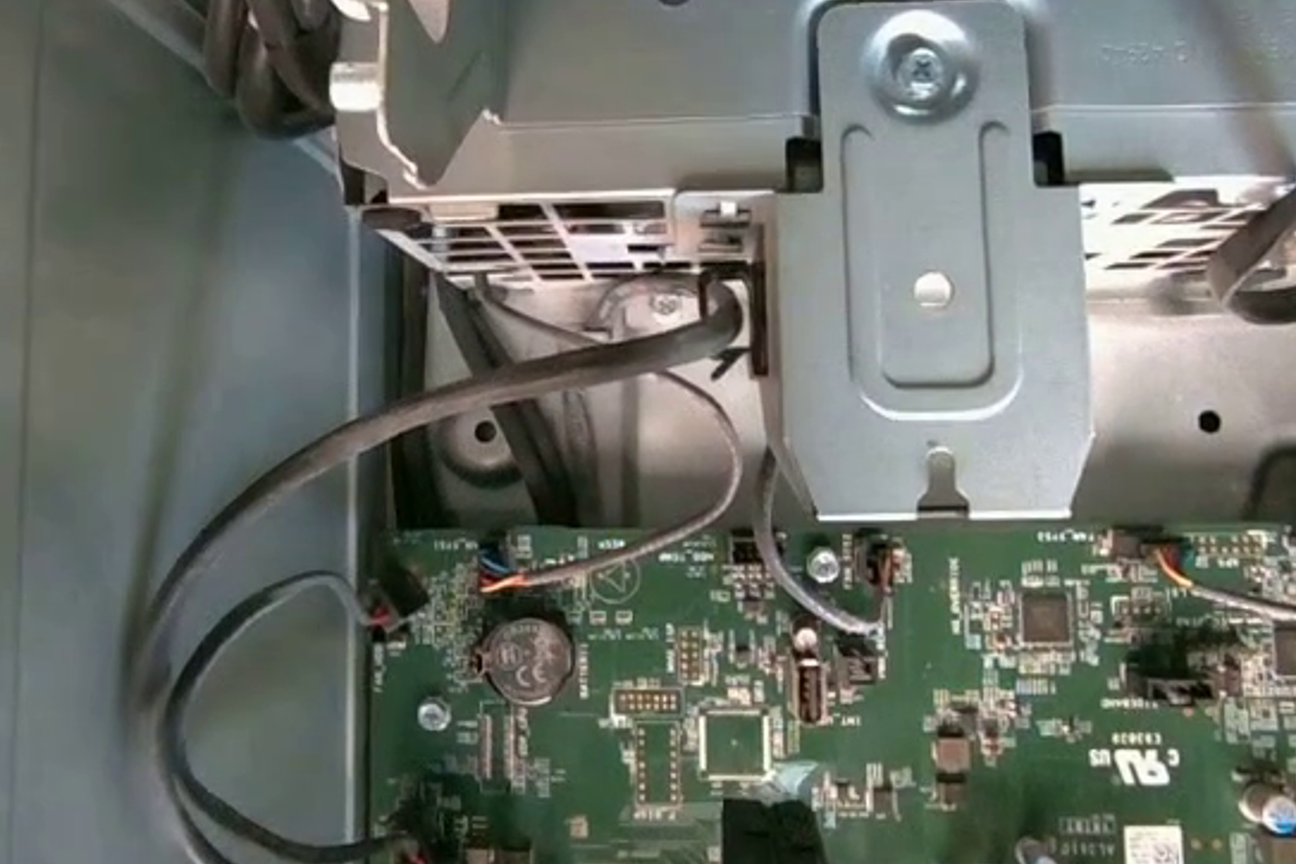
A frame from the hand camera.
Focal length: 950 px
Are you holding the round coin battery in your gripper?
No, the coin battery is sitting in place on the green circuit board.

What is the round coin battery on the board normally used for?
Supplying backup power

What width must the gripper clear to close on the round coin battery at (521, 659)?
~0.8 inches.

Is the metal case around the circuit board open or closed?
Open, with the inside exposed

Based on this photo, what's the distance between the green board at (1010, 686) and the round coin battery at (521, 659)?
~4.5 inches.

